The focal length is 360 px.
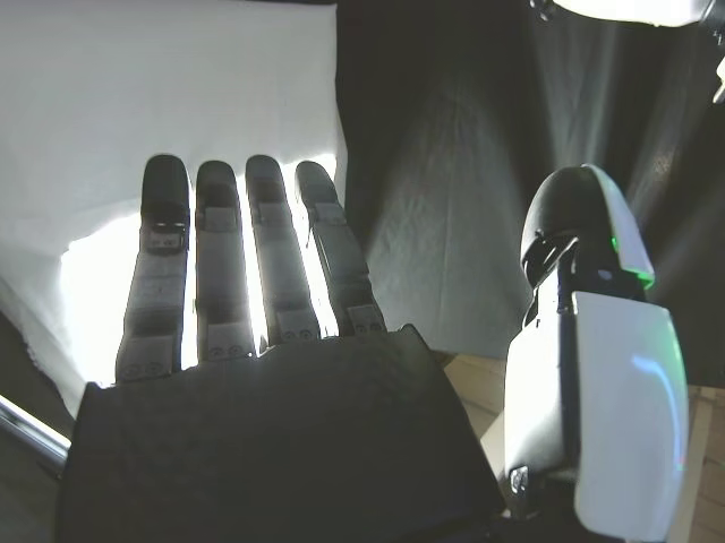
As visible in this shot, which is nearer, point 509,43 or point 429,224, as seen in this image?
point 509,43

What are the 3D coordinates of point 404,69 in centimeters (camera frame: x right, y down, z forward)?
(7.4, -40.9, 68.1)

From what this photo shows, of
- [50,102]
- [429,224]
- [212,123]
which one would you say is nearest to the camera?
[50,102]

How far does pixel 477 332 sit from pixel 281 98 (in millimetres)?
764

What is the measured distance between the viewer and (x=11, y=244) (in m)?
0.408

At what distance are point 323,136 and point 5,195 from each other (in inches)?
18.20

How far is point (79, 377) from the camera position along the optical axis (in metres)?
0.574

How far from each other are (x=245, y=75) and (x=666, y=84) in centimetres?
62.8

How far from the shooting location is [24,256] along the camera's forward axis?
1.386ft

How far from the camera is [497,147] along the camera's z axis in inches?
27.34

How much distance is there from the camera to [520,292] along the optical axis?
86.5 centimetres

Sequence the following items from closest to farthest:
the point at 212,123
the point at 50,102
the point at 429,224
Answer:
the point at 50,102, the point at 212,123, the point at 429,224

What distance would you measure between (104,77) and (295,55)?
28.1cm

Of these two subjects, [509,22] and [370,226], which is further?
[370,226]

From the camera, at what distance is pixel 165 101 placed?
457 millimetres

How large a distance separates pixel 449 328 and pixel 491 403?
5.782 ft

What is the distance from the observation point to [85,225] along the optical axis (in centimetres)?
44.7

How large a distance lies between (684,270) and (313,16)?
80.1 centimetres

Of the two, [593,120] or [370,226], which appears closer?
[593,120]

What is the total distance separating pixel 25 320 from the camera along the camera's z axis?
531 mm

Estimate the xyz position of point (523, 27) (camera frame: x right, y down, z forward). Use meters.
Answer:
(0.258, -0.417, 0.569)

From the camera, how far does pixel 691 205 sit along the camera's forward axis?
1.916ft

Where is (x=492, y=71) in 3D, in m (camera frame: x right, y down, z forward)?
(0.223, -0.373, 0.624)
